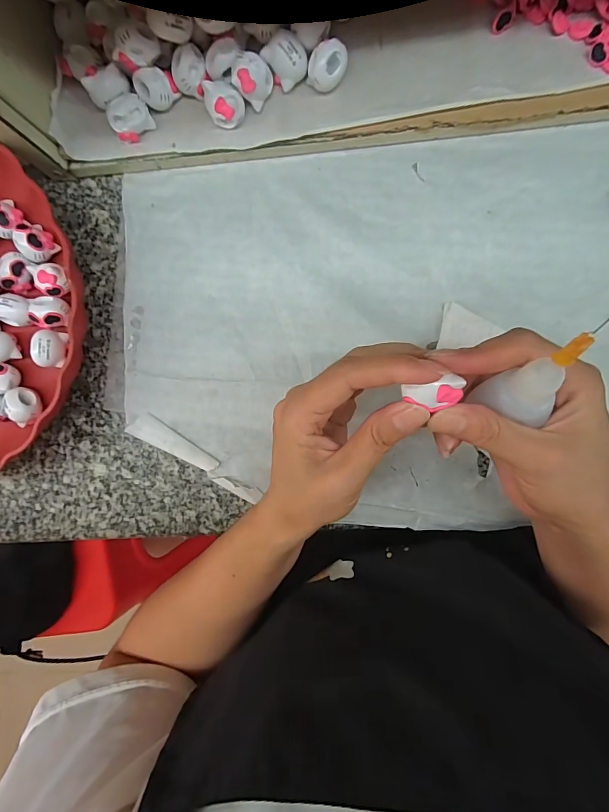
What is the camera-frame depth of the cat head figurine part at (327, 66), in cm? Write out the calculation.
Edge pixels: (327, 39), (327, 93)
Physical size across the view ≈ 3.3 cm
Size in pixels = 93 - 39 = 54 px
Focal length ≈ 400 px
Depth = focal length · physical size / size in pixels = 400 · 3.3 / 54 = 24.4 cm
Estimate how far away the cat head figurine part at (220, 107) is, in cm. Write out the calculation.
Edge pixels: (223, 79), (223, 128)
Physical size across the view ≈ 3.0 cm
Size in pixels = 128 - 79 = 49 px
Depth = focal length · physical size / size in pixels = 400 · 3.0 / 49 = 24.5 cm
